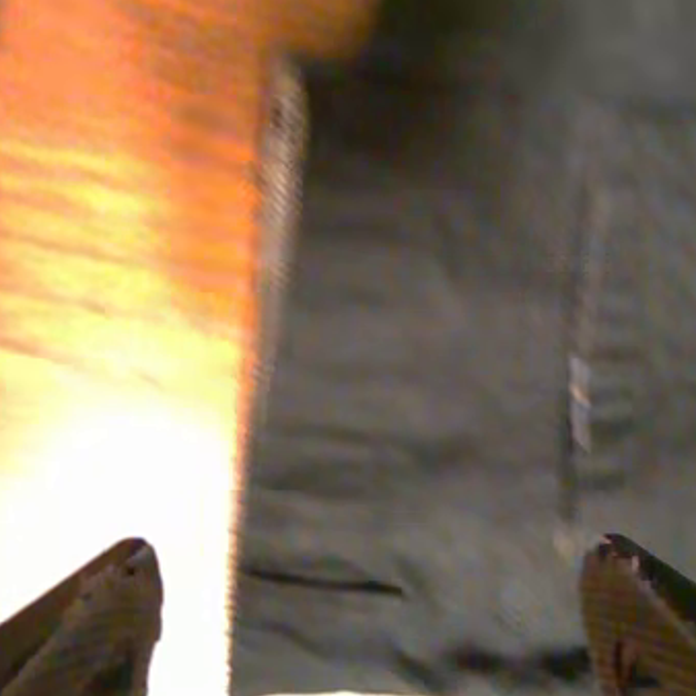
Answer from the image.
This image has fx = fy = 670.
How far ahead of the fingertips is the dark cloth at (653, 326), measured along the gripper's pointing direction?
Answer: About 15 centimetres.
With respect to the gripper, is the dark cloth at (653, 326) located on the left or on the right?
Answer: Right.
